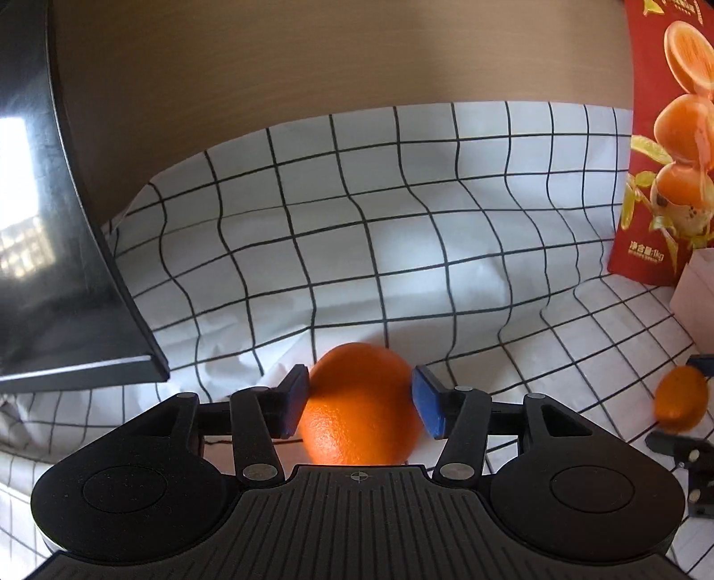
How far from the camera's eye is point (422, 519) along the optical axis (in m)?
0.05

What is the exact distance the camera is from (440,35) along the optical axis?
7.41 inches

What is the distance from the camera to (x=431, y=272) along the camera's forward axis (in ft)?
0.73

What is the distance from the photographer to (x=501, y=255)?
0.23 m

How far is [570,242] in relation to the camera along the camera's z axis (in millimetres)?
249

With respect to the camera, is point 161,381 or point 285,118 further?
point 285,118

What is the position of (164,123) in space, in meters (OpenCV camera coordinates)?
(-0.144, -0.128, 0.197)

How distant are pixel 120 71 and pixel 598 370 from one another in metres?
0.43

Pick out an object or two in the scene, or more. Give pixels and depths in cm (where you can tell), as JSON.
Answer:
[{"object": "wood-panelled wall", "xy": [313, 58], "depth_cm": 19.2}, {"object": "dark monitor", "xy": [49, 250]}, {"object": "black-gridded white cloth", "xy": [446, 250], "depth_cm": 22.0}, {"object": "big round orange", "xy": [357, 415], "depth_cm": 14.3}, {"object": "checked cloth", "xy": [402, 250], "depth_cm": 22.0}]

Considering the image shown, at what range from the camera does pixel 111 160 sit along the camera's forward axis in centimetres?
19.9

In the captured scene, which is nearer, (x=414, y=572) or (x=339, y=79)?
(x=414, y=572)

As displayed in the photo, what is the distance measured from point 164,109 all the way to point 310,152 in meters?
0.12

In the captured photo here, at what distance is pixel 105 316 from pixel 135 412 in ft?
0.48

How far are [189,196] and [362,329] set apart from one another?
0.16 metres

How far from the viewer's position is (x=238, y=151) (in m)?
0.22

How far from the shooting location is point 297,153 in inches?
9.12

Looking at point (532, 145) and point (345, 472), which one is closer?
point (345, 472)

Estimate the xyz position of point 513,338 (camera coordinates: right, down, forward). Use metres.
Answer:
(0.123, 0.035, 0.239)
